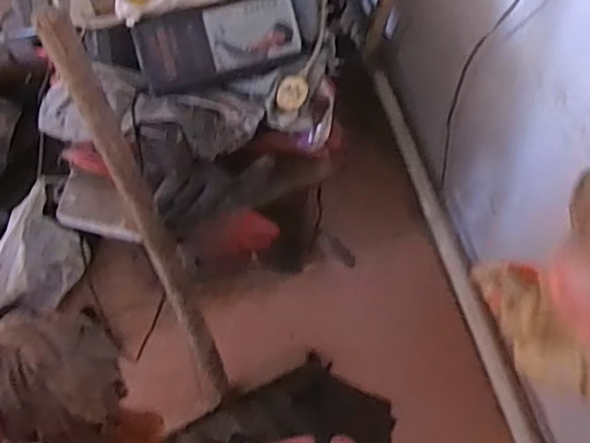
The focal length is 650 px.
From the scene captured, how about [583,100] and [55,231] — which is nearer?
[583,100]

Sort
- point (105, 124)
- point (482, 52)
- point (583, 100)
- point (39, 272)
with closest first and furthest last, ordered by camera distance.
point (105, 124) < point (583, 100) < point (482, 52) < point (39, 272)

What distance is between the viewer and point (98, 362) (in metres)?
0.569

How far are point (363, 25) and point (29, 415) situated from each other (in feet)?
3.861

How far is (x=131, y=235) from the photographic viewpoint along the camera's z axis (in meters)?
0.916

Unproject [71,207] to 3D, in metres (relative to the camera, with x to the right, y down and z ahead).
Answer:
(-0.320, -0.020, 0.905)

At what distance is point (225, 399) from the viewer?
4.319ft

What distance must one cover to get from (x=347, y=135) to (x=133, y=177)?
87.7 cm

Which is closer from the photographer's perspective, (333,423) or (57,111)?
(57,111)

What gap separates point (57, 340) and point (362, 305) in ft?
3.298

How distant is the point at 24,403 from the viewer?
1.683ft

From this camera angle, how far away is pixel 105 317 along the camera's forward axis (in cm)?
139.3

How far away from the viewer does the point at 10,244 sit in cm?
127.4

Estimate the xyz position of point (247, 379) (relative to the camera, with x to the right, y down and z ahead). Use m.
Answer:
(-0.104, 0.327, 1.381)

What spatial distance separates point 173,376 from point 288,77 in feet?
2.325

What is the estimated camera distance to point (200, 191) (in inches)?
36.10

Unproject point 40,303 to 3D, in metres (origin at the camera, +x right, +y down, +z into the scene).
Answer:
(-0.532, 0.170, 1.335)

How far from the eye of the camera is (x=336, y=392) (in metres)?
1.323

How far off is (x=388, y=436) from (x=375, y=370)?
0.452ft

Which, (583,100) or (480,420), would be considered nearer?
(583,100)

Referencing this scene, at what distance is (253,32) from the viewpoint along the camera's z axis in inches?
32.53

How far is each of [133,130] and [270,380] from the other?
2.273ft

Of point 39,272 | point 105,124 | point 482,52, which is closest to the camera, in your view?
point 105,124
